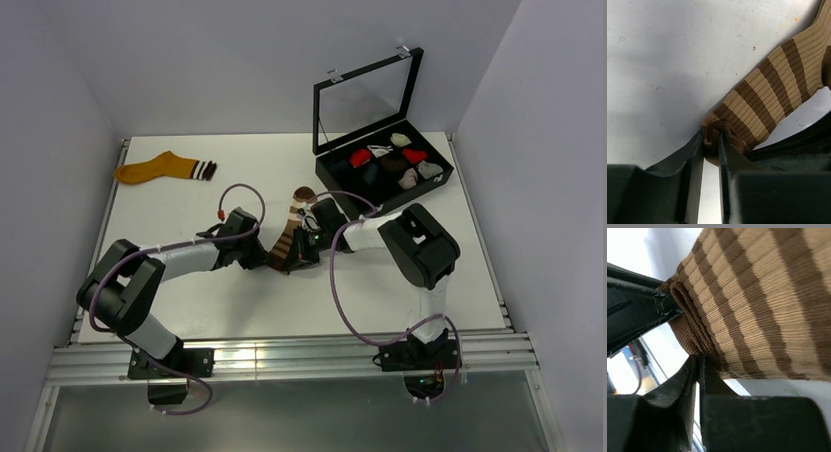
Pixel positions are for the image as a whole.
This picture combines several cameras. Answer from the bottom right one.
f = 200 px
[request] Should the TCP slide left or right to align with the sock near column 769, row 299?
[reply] Right.
